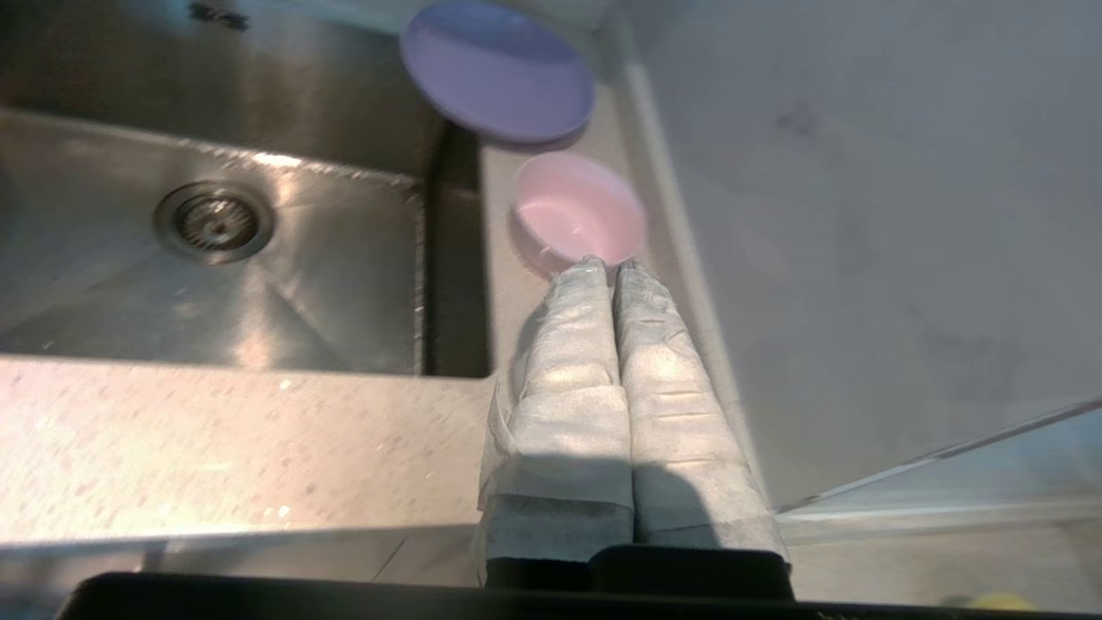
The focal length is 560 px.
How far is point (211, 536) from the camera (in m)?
0.295
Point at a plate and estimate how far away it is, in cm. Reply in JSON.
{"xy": [498, 69], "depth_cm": 59.8}
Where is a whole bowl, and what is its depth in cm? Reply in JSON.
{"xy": [578, 213], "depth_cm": 54.3}
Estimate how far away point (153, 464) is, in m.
0.301
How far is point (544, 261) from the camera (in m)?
0.468
